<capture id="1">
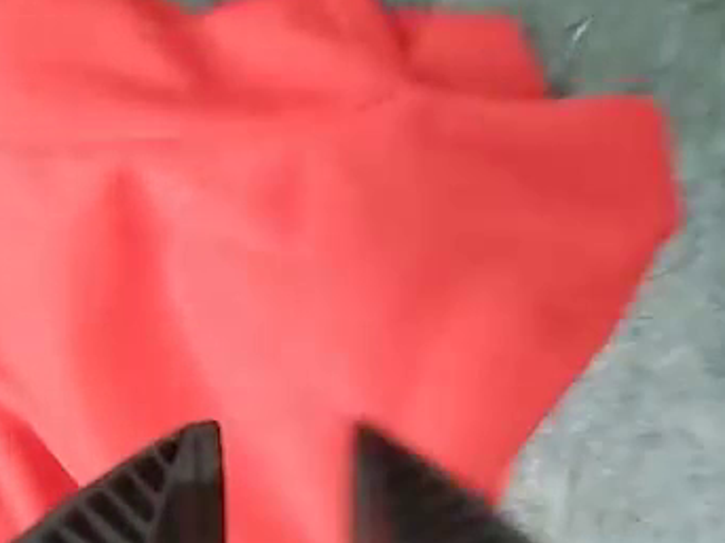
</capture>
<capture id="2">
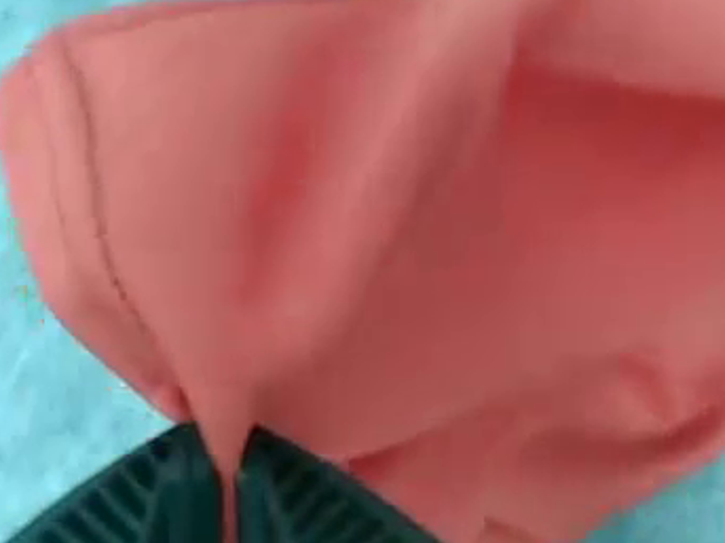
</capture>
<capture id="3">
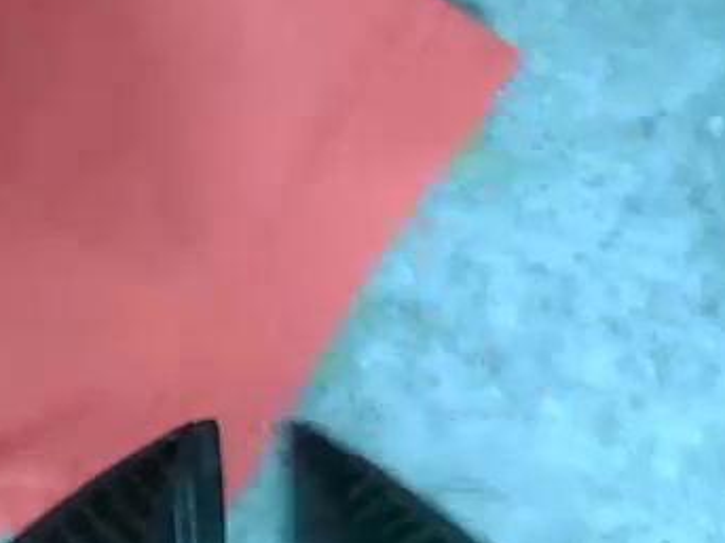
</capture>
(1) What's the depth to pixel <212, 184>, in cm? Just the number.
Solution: 15.2
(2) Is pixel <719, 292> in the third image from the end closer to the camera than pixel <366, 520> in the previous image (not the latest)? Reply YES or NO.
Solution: NO
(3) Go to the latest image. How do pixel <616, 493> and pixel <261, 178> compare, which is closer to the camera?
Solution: pixel <261, 178>
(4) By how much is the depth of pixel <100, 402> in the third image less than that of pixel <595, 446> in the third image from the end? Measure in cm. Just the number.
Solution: 4.6
